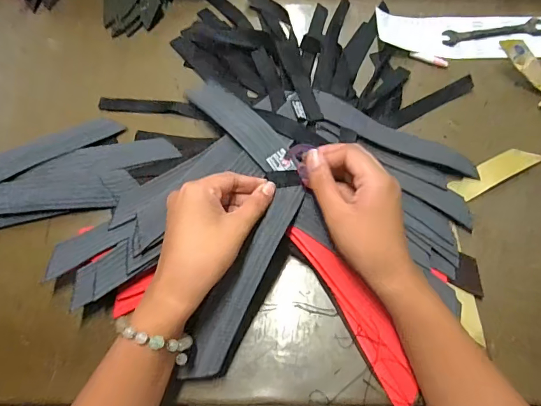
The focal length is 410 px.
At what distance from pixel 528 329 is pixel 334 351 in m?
0.178

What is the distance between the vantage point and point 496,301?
356 mm

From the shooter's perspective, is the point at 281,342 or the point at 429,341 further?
the point at 281,342

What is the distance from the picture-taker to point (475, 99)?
0.435m

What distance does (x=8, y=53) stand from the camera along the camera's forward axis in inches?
20.24

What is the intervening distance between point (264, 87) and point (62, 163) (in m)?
0.227

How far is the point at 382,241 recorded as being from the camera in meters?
0.301

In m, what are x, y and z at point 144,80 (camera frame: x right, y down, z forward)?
(-0.144, -0.142, 0.485)

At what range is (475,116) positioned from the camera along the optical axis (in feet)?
1.405

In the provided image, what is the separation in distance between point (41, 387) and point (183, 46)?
0.382m

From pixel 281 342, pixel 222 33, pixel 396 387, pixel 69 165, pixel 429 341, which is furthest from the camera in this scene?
pixel 222 33

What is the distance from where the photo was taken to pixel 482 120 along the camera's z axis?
42.6 centimetres

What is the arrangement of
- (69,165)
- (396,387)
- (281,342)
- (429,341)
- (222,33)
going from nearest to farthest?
(429,341) < (396,387) < (281,342) < (69,165) < (222,33)

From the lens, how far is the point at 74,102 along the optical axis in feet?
1.572

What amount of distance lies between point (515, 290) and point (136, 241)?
0.350 metres

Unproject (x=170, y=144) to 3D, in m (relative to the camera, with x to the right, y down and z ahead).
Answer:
(-0.106, -0.063, 0.444)

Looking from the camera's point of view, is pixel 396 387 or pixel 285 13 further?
pixel 285 13

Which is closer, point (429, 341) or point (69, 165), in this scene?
point (429, 341)

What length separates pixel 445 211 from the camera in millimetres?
387

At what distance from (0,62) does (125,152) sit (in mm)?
213

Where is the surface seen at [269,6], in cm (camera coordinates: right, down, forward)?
(0.0, -24.5, 50.6)

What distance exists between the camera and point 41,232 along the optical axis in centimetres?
42.6

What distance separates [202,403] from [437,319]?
0.213 meters
